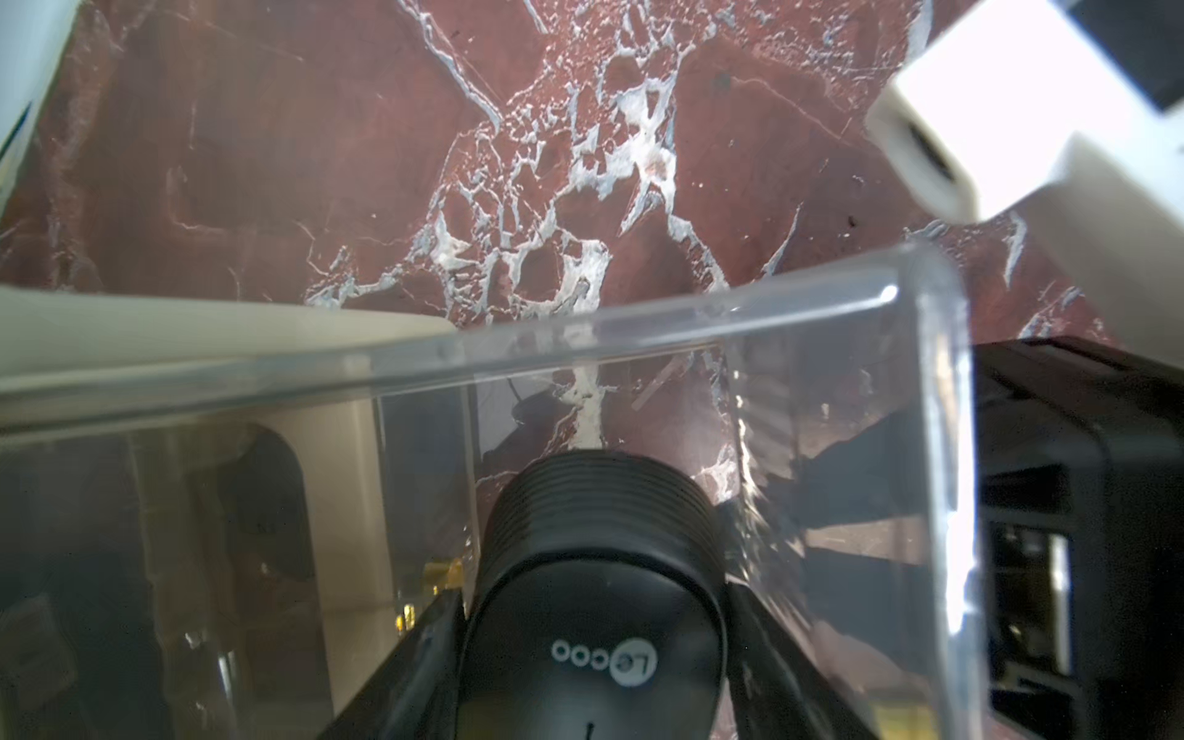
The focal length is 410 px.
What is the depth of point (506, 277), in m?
0.19
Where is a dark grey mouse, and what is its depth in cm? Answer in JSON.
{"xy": [600, 577], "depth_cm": 7.5}
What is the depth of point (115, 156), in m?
0.20
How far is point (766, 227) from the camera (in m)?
0.18
